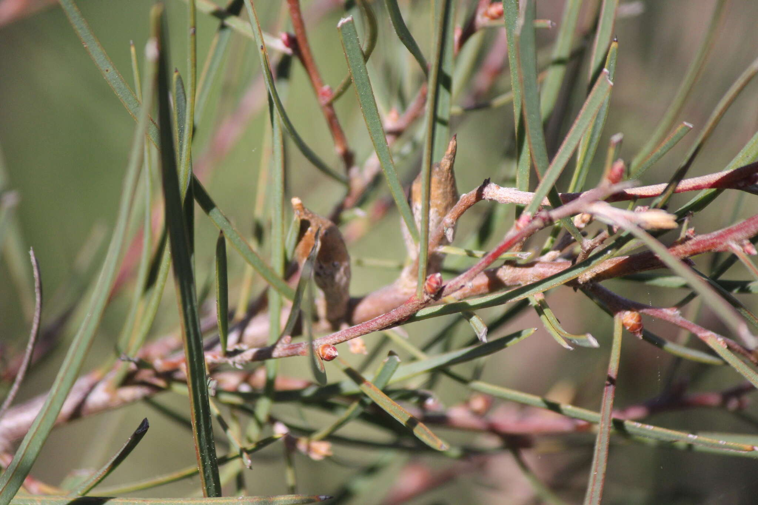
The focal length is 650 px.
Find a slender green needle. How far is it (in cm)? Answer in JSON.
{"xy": [183, 281], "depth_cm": 7.9}
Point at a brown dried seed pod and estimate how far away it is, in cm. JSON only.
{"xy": [436, 211], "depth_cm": 10.8}
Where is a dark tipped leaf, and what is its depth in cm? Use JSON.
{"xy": [114, 460], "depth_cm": 9.5}
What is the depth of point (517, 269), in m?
0.11
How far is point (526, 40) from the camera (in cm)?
7.6
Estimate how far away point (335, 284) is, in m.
0.12
